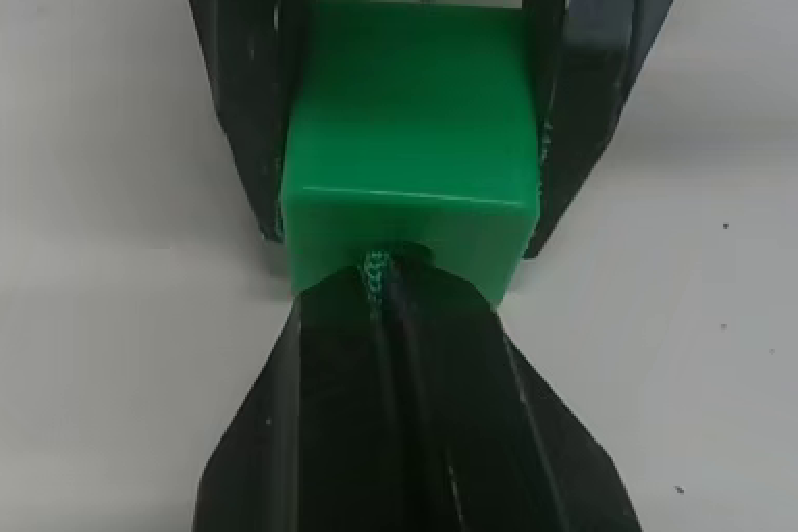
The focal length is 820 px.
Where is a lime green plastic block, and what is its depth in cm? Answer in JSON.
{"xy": [412, 152], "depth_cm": 8.8}
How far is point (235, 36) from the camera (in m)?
0.089
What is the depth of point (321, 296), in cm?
8.6
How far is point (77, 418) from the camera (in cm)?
10.2
